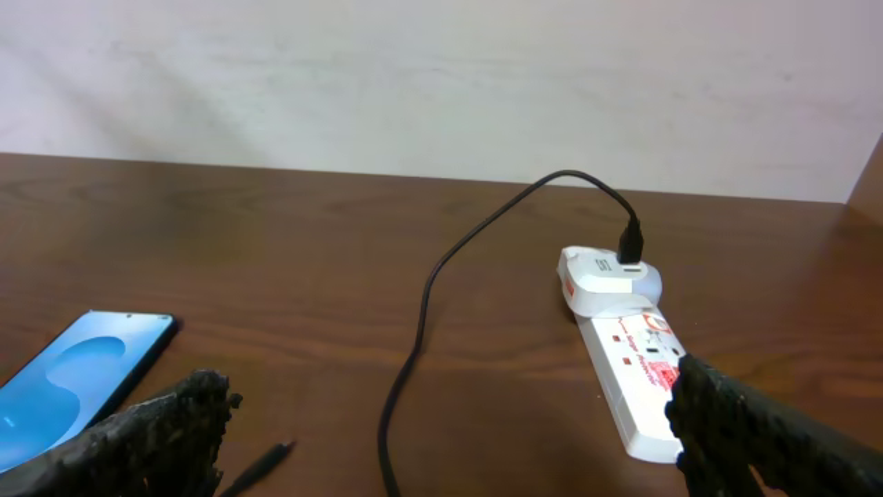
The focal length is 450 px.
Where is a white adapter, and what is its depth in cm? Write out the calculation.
Position in the image: (611, 290)
Opposite edges: (593, 365), (673, 333)
Size in the image = sqrt((673 - 593)^2 + (365 - 333)^2) = 86 px
Actual size ≈ 6.1 cm
Distance = focal length * actual size / size in the image = 450 * 6.1 / 86 = 31.9 cm
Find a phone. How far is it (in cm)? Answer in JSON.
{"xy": [75, 381], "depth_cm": 27.9}
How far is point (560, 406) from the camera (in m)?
0.293
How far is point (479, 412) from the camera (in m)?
0.287
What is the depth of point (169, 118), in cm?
59.2
